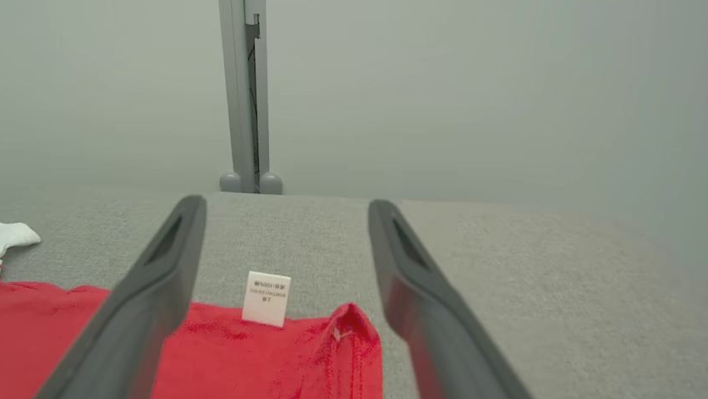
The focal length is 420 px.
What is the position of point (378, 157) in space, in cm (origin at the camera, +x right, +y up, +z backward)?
(3.8, 7.0, -68.8)

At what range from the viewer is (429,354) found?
0.072 metres

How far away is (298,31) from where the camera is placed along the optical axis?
0.584m

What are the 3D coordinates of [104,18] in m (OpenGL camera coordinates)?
(-0.369, 0.271, -0.556)

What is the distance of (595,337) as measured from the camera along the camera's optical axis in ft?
0.923

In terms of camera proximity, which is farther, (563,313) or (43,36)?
(43,36)

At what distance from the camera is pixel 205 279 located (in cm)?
28.3

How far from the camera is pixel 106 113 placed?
0.630 m

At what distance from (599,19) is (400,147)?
313mm

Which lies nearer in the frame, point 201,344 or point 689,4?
point 201,344

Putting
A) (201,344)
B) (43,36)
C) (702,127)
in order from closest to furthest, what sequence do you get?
(201,344) < (43,36) < (702,127)

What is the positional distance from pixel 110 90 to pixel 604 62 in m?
0.740

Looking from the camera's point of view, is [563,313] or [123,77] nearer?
[563,313]

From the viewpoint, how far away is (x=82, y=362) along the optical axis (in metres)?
0.057

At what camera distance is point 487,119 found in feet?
2.167

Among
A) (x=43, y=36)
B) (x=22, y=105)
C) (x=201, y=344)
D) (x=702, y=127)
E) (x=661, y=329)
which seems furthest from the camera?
(x=702, y=127)

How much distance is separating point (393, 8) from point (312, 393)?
0.516 metres

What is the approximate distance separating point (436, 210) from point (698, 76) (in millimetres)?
497

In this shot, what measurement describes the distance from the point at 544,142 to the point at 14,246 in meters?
0.694

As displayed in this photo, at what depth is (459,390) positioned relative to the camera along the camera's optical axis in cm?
6.5

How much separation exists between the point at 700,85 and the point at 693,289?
0.447 meters

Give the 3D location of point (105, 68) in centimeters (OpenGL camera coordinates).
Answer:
(-39.0, 20.7, -59.3)

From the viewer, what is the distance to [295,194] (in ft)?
2.361
